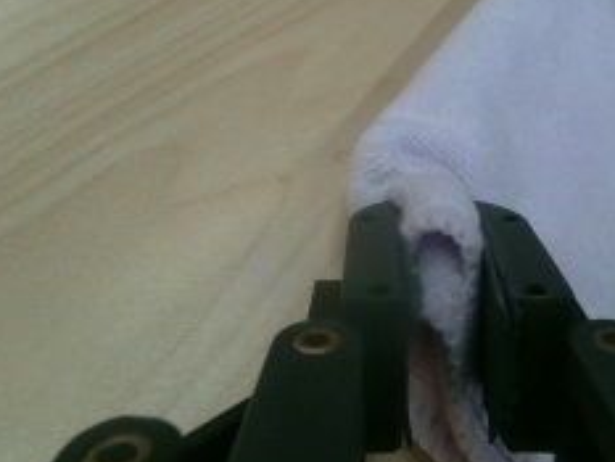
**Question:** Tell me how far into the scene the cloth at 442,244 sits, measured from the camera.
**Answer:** about 3.6 inches

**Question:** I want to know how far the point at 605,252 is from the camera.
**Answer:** about 4.6 inches

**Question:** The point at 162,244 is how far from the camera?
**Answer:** about 4.5 inches

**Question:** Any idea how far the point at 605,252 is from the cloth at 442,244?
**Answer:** about 1.9 inches

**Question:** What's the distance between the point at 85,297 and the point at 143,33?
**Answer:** about 2.6 inches

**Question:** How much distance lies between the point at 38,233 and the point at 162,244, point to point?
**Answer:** about 0.9 inches

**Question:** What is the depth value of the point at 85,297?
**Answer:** about 4.3 inches

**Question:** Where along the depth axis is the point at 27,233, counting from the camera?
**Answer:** about 4.4 inches

